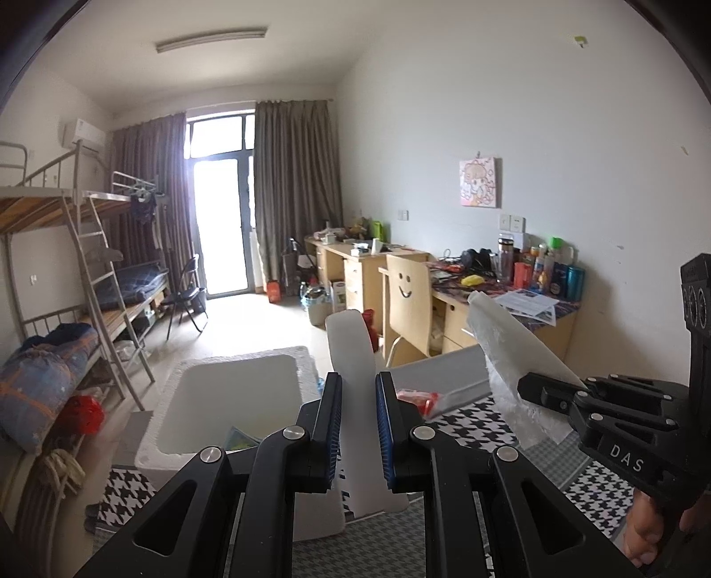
the surface at (327, 250) rearward offset from the surface at (394, 258) ... 1.3m
the surface at (501, 228) depth value ... 1.3m
Euclidean distance the surface at (327, 250) to the surface at (302, 308) ... 0.8m
closer to camera (the surface at (523, 250) vs the surface at (196, 309)) ... the surface at (523, 250)
the surface at (302, 308) behind the surface at (554, 411) (depth) ... 3.0m
